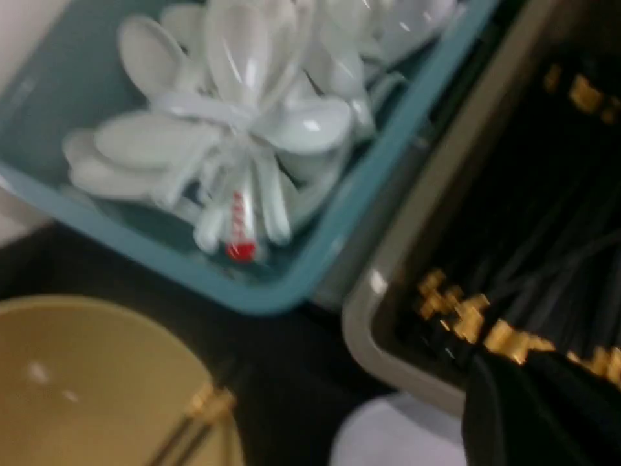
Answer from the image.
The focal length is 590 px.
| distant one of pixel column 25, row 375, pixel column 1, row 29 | pixel column 1, row 29 |
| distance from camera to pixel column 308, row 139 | 34.6 centimetres |
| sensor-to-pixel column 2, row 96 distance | 34.8 centimetres |
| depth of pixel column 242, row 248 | 34.3 centimetres |
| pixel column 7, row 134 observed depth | 34.0 centimetres |
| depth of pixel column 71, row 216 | 32.2 centimetres |
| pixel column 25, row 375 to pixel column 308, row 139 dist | 21.0 centimetres |
